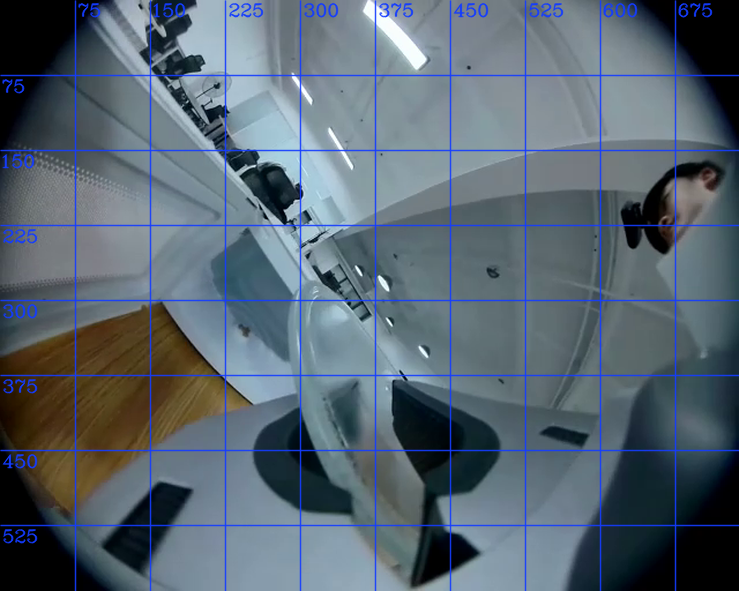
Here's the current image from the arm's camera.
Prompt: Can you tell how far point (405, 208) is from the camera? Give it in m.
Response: 1.765 m

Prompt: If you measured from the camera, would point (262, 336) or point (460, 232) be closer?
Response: point (262, 336)

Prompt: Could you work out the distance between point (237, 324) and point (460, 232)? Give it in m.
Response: 2.688 m

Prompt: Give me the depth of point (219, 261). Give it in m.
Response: 0.302 m

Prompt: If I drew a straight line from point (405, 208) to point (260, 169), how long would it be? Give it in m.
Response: 1.428 m

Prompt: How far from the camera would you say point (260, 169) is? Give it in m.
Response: 1.005 m

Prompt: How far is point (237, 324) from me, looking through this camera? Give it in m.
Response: 0.334 m

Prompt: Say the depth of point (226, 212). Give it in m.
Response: 0.155 m

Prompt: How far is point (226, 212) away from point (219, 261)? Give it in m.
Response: 0.216 m

